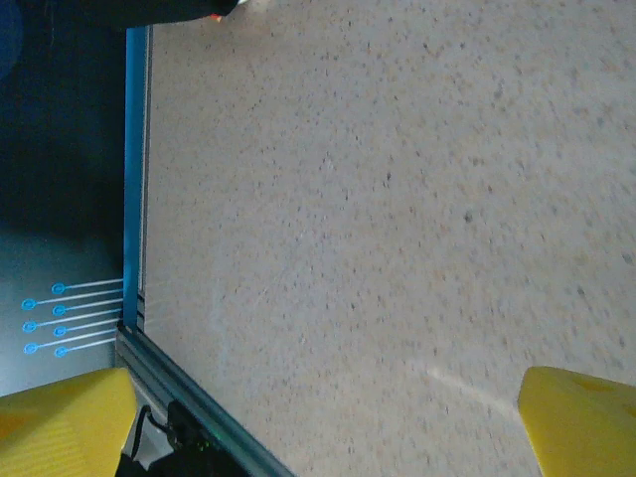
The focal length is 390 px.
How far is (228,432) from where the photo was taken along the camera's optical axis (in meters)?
0.462

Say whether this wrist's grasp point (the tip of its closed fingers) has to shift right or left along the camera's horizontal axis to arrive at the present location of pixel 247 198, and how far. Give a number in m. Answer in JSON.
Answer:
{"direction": "left", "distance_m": 0.073}

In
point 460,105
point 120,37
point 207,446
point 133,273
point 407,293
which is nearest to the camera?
point 460,105

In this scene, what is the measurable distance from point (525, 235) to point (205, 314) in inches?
14.43

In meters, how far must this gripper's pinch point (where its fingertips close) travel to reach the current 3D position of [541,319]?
0.174

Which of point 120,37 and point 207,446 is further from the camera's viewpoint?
point 120,37

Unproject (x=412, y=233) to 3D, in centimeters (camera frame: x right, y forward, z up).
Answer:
(6.4, 26.7, 0.7)

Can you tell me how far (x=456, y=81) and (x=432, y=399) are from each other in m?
0.209

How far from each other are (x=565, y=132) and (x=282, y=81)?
23.1 centimetres

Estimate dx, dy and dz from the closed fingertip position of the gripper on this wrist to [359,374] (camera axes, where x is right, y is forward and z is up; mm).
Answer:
(30, 217, -70)

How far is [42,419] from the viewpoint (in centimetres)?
6.7

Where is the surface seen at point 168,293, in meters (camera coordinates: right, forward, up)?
(-0.206, 0.529, -0.070)

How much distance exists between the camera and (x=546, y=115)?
0.206m

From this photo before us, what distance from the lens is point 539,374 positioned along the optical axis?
0.086 meters

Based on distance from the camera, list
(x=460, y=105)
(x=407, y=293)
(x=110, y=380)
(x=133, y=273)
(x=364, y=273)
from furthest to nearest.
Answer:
(x=133, y=273) > (x=364, y=273) > (x=407, y=293) > (x=460, y=105) > (x=110, y=380)

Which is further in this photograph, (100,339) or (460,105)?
(100,339)

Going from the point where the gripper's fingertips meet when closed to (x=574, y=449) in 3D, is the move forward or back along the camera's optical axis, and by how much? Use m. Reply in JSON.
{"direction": "back", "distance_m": 0.019}

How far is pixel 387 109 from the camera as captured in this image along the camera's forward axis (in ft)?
0.895

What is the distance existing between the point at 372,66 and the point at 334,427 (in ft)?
0.962

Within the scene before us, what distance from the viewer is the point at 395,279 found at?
11.02 inches

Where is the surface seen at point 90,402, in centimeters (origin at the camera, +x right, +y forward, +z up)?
(-4.6, 7.8, -3.3)

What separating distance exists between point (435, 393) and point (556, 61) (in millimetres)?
212

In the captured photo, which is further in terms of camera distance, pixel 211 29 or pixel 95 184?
pixel 95 184

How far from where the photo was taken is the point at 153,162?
0.528 m

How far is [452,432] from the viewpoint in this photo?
258 mm

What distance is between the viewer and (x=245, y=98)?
38.0cm

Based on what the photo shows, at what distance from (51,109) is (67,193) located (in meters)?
0.119
